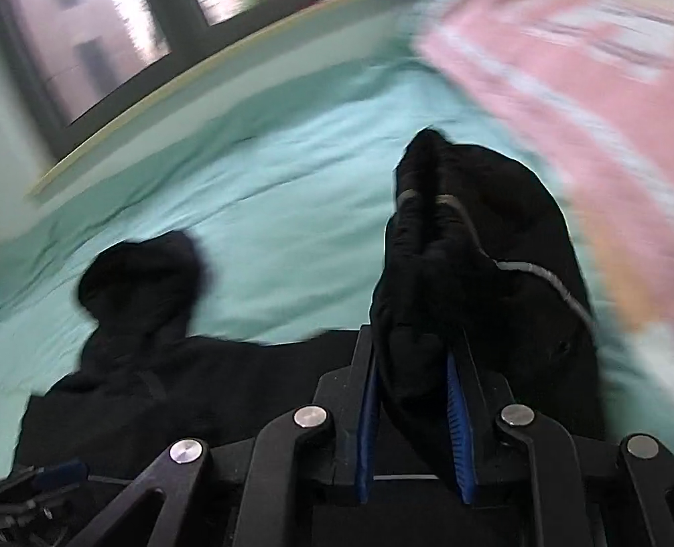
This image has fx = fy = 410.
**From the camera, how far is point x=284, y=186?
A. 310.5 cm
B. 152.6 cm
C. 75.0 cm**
C

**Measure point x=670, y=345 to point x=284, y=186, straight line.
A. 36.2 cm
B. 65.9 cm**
B

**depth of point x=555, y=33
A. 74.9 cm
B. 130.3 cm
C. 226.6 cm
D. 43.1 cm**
D

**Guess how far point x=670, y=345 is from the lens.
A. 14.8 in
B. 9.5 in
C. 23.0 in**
B

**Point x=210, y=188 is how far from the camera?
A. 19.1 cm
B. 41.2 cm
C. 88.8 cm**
C

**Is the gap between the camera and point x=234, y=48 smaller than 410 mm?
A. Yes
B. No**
B

